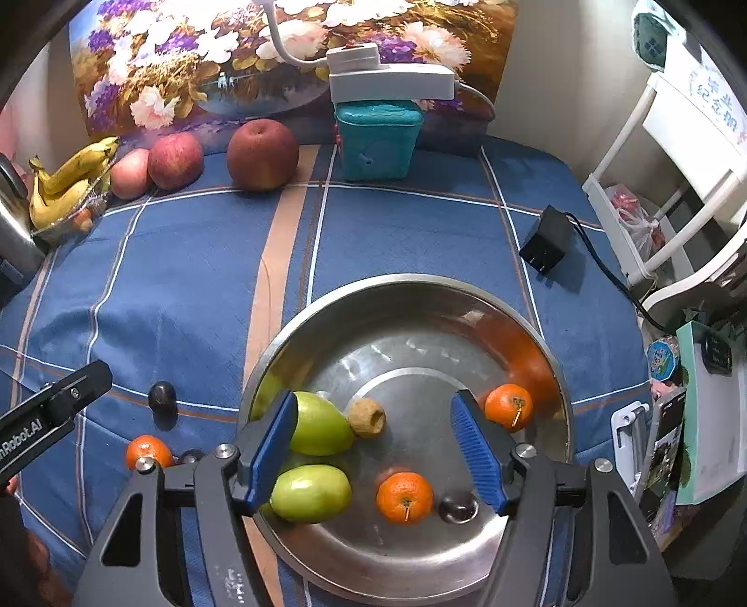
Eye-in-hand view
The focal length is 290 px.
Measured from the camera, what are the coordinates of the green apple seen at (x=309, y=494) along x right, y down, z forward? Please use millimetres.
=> (-36, 98, 139)
